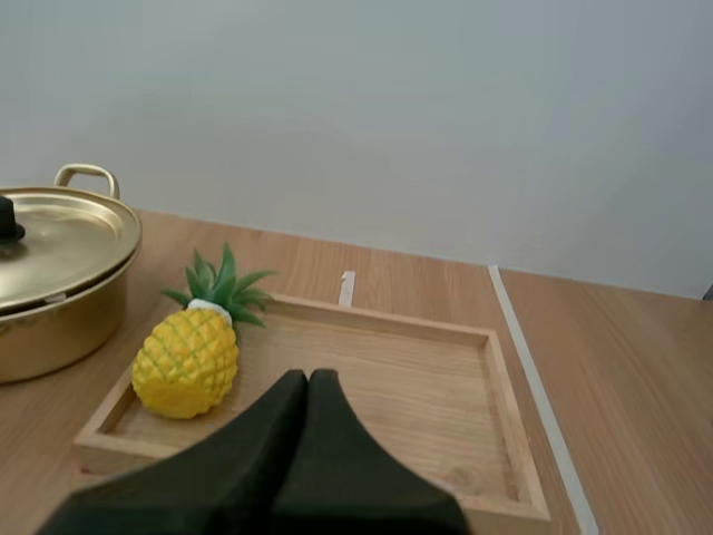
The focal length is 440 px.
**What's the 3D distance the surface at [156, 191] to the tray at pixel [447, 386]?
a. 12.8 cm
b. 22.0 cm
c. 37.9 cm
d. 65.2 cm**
c

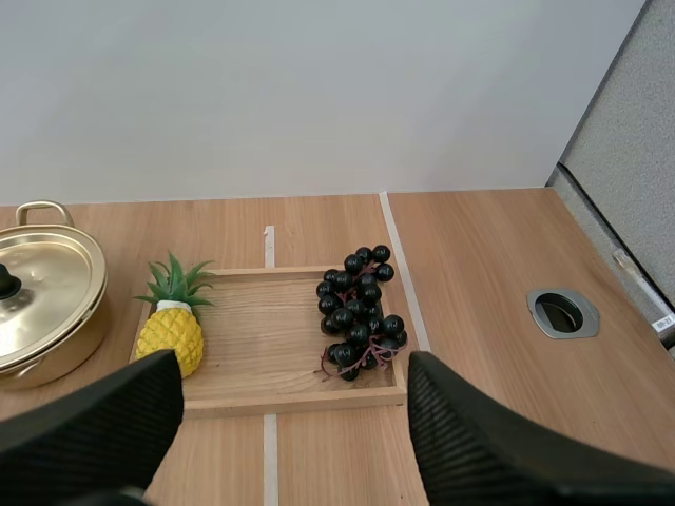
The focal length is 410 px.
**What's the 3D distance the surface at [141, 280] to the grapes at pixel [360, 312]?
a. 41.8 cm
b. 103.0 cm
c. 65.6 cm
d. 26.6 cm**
d

